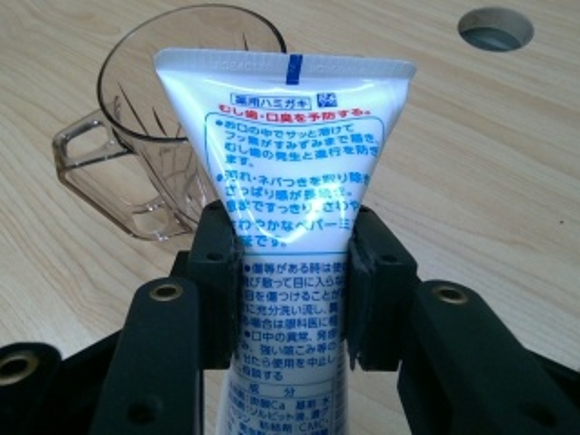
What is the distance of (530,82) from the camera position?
0.271 meters

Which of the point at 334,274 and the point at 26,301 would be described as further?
the point at 26,301

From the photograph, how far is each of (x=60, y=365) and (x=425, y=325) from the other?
59 millimetres

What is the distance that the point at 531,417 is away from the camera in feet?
0.166

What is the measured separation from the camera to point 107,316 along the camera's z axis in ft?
0.682

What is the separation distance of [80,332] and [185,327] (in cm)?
17.9

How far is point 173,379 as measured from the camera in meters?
0.051

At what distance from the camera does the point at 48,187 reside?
25.2 cm

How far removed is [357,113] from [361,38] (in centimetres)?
24.2

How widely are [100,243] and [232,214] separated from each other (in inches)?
6.96

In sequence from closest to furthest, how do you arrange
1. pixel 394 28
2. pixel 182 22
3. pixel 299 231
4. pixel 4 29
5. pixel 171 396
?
1. pixel 171 396
2. pixel 299 231
3. pixel 182 22
4. pixel 394 28
5. pixel 4 29

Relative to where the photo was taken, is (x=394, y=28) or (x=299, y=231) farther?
(x=394, y=28)

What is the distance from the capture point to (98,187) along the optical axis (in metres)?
0.249

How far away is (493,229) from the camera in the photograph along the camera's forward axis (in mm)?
222

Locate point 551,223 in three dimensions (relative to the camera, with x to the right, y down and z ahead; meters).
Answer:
(0.138, 0.003, 0.222)

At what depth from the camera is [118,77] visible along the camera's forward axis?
0.530ft

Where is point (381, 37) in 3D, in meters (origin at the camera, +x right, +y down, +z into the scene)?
(0.068, -0.135, 0.301)
